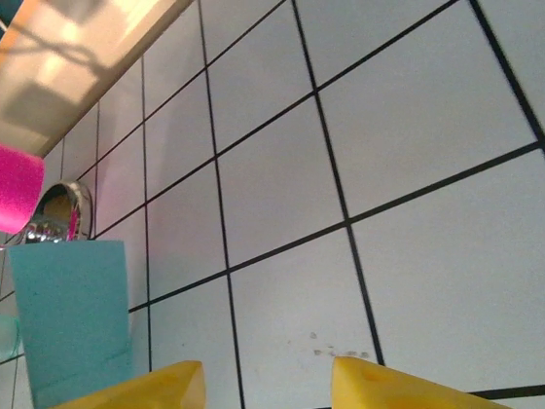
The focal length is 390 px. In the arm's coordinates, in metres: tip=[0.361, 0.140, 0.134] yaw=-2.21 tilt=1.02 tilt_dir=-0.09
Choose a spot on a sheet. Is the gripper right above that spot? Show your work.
Sheet: pixel (74, 312)
Going straight down, the gripper lands at: (433, 376)
Error right in the image ~ -0.234 m
Error up in the image ~ 0.049 m
Image right, in the arm's axes = (cos(yaw), sin(yaw)) = (cos(-2.21), sin(-2.21)) = (-0.597, -0.803)
Image up, in the arm's axes = (-sin(yaw), cos(yaw)) = (0.803, -0.597)
Move = error right * image right + error up * image up = -0.234 * (-0.597, -0.803) + 0.049 * (0.803, -0.597) = (0.179, 0.159) m
Target = tip + move = (0.361, 0.140) + (0.179, 0.159) = (0.540, 0.299) m
Distance to move = sqrt(0.179**2 + 0.159**2) = 0.239 m
Lined up (within 0.02 m)? 0.239 >= 0.02, so no
